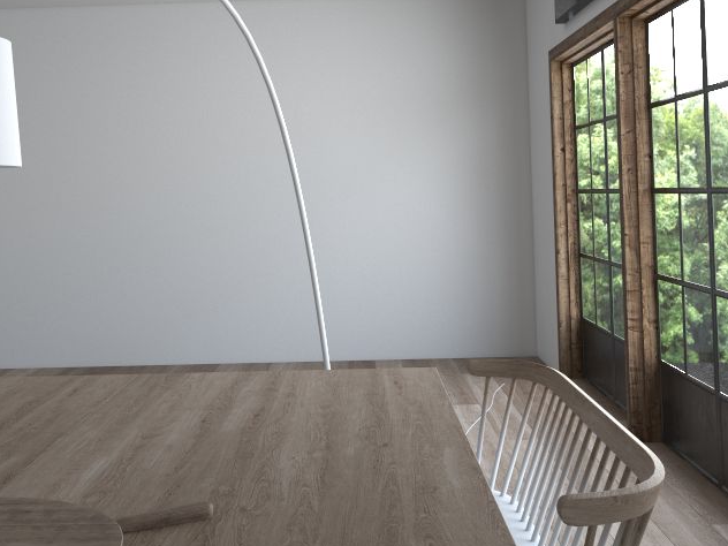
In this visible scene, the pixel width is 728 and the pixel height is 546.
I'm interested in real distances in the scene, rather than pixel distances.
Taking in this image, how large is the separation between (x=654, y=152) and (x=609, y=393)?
5.93ft

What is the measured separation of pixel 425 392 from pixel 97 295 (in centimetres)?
562

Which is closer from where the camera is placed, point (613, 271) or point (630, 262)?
point (630, 262)

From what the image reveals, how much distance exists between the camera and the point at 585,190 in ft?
22.1

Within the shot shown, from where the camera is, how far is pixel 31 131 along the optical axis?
7.89 m

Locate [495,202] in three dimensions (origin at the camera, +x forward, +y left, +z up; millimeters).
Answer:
(7962, -1027, 555)

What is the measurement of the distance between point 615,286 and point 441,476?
4.29 meters

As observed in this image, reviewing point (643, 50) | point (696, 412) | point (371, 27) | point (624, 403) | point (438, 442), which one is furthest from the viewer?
point (371, 27)

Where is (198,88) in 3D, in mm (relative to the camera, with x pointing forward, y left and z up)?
(7879, 1305, 1452)

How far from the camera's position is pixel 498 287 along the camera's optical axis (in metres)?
8.02

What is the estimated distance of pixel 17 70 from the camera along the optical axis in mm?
7851

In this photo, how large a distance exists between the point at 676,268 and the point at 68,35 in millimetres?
5154

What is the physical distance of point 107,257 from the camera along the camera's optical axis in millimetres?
7976

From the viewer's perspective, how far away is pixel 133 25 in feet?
25.7

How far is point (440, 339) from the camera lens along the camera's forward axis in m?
8.05

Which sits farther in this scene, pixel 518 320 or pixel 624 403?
pixel 518 320

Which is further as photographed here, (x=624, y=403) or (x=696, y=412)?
(x=624, y=403)

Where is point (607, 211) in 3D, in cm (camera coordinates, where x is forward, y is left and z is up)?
(618, -147, 38)

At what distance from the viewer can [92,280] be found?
26.2 ft

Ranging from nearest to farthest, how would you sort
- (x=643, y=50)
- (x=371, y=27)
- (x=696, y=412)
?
(x=696, y=412) → (x=643, y=50) → (x=371, y=27)

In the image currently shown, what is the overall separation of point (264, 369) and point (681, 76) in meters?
4.12

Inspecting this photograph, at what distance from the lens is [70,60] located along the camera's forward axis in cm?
785

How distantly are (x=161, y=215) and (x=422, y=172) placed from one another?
2.07 m
